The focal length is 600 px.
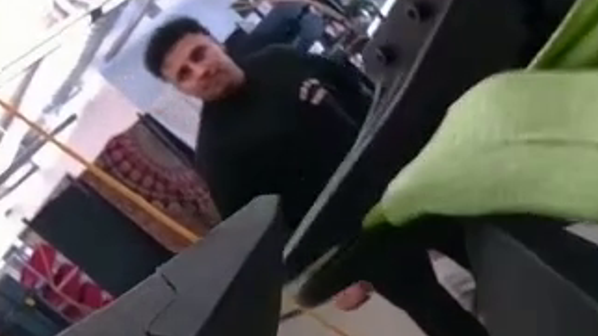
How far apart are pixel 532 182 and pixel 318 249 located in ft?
0.197

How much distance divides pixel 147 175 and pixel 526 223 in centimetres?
581.2

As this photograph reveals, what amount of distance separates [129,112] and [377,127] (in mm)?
5929

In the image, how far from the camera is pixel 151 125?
19.445 feet

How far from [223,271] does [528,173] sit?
0.038m

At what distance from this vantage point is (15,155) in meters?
4.673

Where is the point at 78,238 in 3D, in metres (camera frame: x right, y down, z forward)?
(-1.801, 0.569, 5.120)

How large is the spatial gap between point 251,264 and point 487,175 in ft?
0.105

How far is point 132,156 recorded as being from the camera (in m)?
5.728

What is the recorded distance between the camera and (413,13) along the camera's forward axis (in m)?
0.137

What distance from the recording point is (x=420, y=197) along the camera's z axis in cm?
9.3

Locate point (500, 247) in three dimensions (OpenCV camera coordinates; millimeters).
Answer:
(32, 13, 96)

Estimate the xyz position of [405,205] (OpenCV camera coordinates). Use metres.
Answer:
(0.018, 0.006, 0.099)

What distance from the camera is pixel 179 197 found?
5771 mm

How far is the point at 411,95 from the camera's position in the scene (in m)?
0.122

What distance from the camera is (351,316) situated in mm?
3435

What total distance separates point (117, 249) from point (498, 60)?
5.408 m

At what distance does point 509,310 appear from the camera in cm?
9.8
